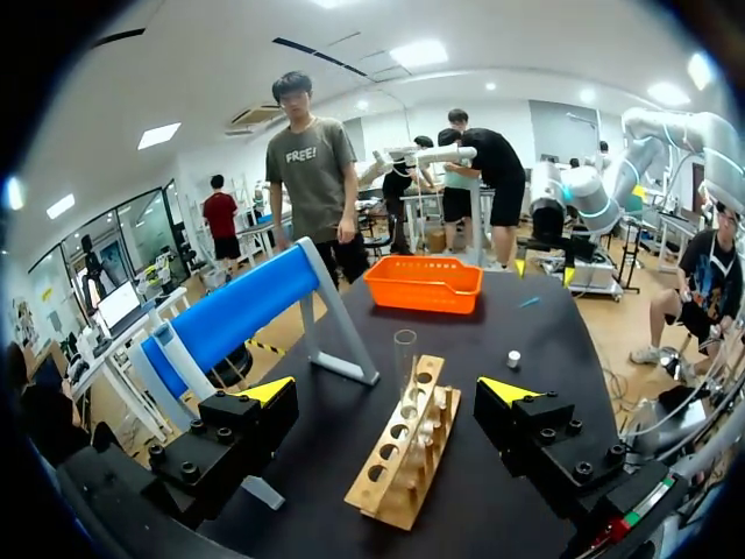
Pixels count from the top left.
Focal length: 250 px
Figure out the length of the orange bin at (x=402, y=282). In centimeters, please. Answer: about 32.2 centimeters
